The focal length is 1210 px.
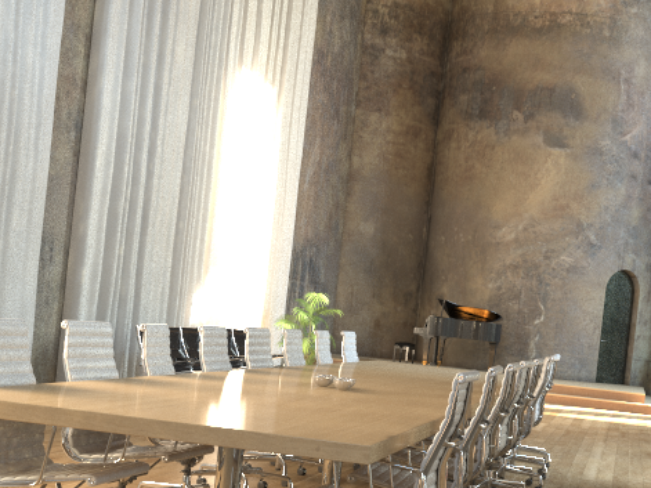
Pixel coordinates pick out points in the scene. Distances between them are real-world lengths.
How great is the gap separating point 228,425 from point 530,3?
68.1 feet

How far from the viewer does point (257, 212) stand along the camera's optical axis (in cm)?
1866

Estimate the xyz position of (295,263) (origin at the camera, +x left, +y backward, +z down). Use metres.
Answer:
(0.51, -21.47, 0.35)

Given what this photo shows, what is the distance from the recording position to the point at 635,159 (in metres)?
23.6

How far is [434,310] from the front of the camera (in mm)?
24738

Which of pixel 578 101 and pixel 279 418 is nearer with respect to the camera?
pixel 279 418

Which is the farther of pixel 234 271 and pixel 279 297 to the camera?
pixel 279 297

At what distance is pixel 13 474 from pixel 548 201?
1944cm

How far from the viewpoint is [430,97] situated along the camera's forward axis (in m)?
25.6

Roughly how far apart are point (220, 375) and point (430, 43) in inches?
763

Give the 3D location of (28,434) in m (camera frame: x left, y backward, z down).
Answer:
(1.22, -5.14, 0.79)

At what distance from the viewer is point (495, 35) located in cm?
2425

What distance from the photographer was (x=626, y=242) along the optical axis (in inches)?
928

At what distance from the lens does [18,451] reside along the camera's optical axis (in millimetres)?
5063

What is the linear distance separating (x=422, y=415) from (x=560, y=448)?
24.3ft

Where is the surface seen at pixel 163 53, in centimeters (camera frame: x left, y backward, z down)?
(184, -1473, -219)

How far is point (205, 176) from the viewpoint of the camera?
16.4m

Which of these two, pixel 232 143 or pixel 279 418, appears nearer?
pixel 279 418

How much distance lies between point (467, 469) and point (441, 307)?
18847 mm

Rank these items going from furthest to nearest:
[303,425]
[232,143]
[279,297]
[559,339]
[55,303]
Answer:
[559,339]
[279,297]
[232,143]
[55,303]
[303,425]

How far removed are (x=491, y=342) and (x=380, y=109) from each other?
551 centimetres

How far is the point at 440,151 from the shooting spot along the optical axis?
83.6ft

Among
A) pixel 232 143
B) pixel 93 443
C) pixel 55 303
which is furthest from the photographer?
pixel 232 143
